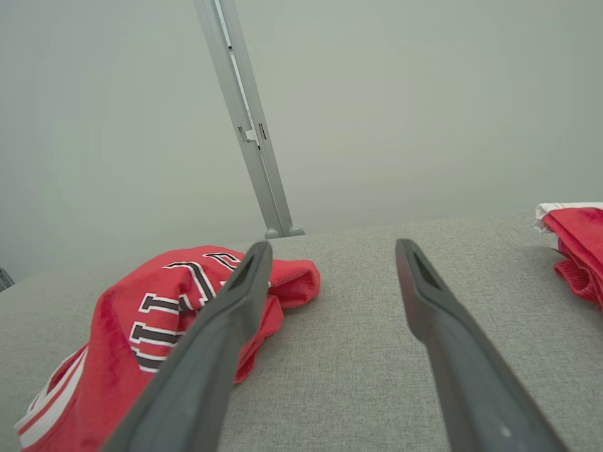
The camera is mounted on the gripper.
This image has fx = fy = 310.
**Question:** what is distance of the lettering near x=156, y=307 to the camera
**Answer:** 8.2 inches

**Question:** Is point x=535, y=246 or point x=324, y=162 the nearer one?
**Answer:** point x=535, y=246

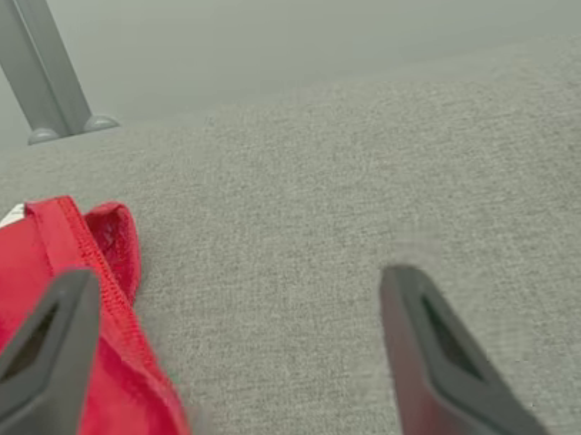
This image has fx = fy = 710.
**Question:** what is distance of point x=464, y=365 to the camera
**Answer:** 3.7 inches

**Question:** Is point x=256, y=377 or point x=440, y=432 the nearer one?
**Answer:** point x=440, y=432

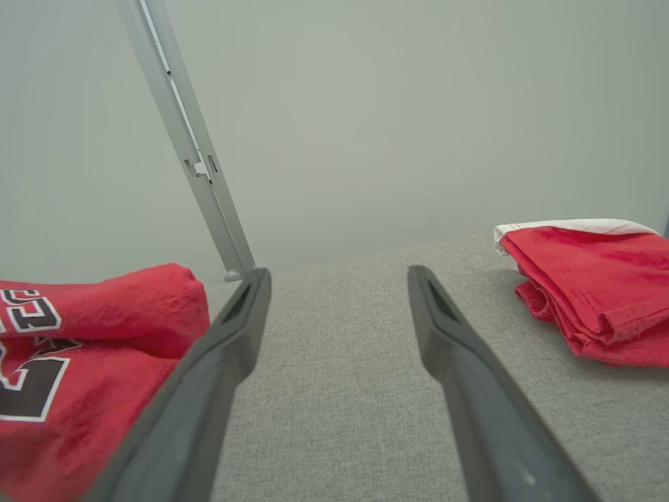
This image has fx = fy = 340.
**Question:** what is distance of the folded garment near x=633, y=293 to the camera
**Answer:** 9.5 inches

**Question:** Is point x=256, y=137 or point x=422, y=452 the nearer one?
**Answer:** point x=422, y=452

